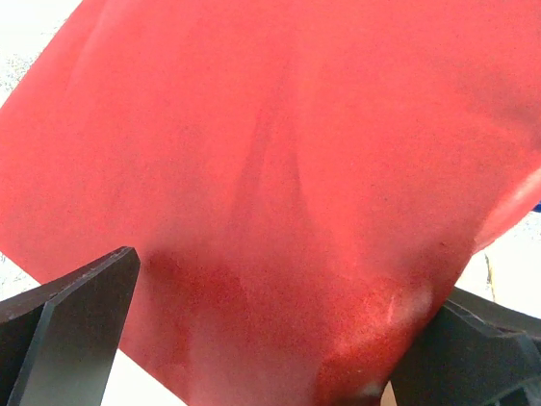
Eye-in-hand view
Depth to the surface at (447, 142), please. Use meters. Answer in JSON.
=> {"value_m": 0.118}
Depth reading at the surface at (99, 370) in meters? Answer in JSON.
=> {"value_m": 0.112}
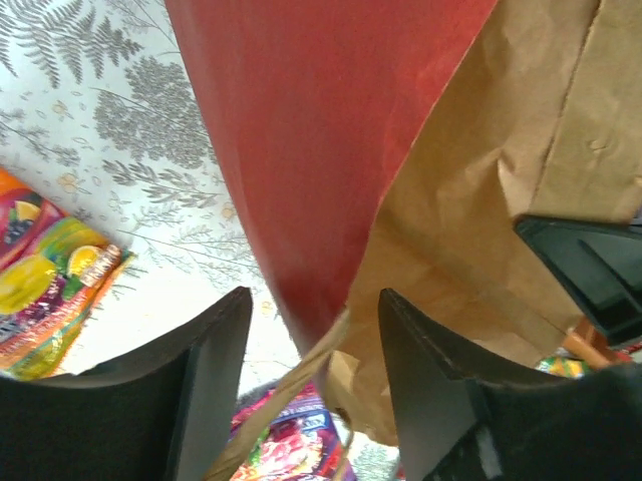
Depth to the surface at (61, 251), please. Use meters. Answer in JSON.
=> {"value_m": 0.317}
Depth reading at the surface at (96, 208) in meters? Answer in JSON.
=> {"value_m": 0.352}
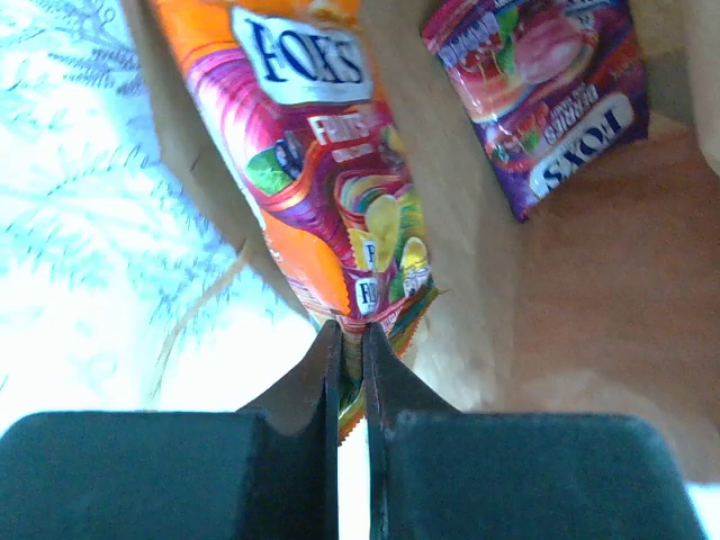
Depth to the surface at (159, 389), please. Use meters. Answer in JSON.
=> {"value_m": 0.163}
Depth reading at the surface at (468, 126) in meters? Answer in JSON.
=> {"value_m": 0.298}
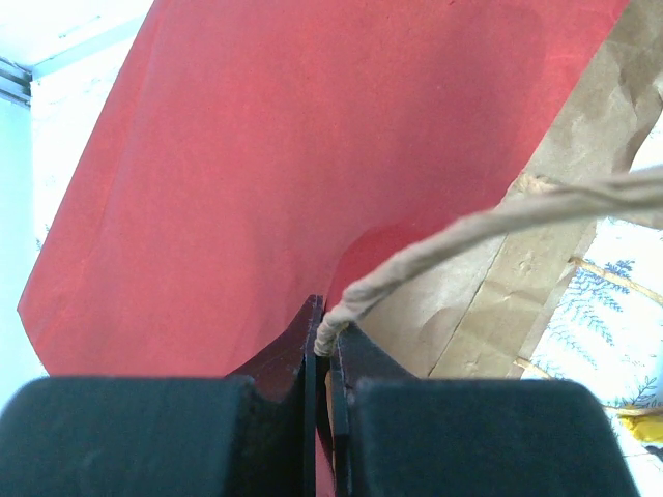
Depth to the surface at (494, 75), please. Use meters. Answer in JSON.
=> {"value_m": 0.153}
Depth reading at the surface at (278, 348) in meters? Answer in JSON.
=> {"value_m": 0.095}
